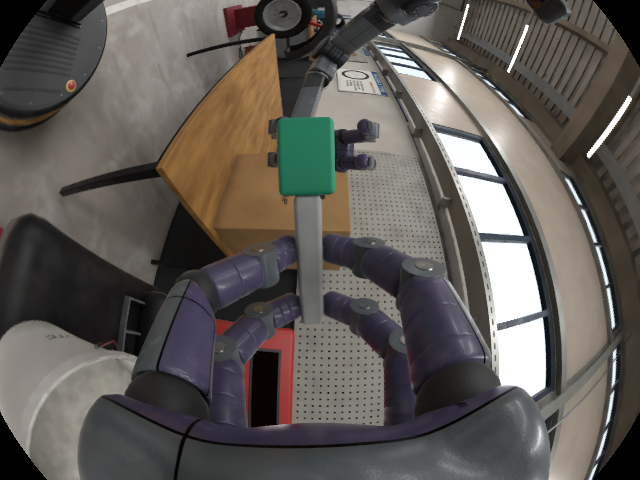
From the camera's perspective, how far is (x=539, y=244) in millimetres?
1304

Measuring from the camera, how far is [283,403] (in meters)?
0.338

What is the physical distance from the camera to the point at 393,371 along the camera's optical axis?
0.086 meters

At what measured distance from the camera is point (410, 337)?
5.8 cm

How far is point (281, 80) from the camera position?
240.2cm

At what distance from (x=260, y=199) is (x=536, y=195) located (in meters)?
2.904

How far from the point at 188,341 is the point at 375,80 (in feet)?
11.144

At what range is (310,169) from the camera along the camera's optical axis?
11.5 centimetres

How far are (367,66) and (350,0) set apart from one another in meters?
6.292

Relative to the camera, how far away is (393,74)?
7.616ft

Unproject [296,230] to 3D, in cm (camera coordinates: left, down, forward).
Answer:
(1.4, -0.5, 12.6)

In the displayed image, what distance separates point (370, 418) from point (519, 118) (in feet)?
16.924

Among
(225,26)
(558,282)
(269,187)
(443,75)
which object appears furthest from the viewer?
(443,75)

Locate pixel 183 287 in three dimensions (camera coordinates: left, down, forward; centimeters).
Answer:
(5.2, 1.8, 7.1)

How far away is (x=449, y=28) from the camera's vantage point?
476.2 cm

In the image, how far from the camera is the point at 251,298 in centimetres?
116.2

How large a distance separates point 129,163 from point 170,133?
0.475 m

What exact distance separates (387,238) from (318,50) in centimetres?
108.6

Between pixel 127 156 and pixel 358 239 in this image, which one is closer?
pixel 358 239

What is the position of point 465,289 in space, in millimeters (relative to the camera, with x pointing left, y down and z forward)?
(-948, 323, 1185)

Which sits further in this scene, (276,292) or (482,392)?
(276,292)

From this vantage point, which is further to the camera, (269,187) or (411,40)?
(411,40)

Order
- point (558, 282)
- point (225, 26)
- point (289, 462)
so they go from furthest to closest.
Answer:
point (225, 26)
point (558, 282)
point (289, 462)
